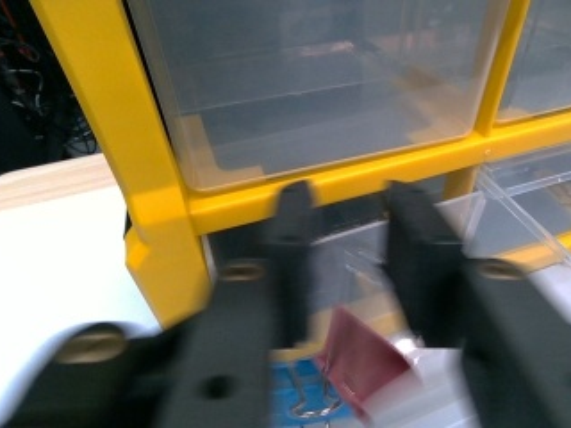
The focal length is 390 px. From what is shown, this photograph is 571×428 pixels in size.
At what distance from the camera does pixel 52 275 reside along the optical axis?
282mm

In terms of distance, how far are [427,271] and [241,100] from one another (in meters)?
0.076

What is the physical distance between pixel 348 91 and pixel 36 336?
0.778 ft

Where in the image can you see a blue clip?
(302, 378)

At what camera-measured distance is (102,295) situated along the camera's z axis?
0.265m

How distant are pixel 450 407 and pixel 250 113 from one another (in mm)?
172

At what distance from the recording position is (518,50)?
0.132 m

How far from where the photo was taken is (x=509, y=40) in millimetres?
127

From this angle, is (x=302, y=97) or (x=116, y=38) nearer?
(x=116, y=38)

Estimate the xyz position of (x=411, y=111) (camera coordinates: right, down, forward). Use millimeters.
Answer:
(46, -38, 138)

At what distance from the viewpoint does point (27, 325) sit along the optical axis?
0.831ft

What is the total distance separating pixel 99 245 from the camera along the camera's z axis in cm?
30.0

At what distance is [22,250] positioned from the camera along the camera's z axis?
0.994 ft

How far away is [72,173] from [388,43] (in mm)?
357

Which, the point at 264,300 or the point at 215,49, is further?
the point at 215,49

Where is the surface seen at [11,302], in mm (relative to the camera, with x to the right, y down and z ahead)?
(-176, 57, 268)

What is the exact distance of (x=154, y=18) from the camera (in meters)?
0.101

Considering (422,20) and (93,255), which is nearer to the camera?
(422,20)

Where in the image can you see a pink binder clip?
(359, 362)
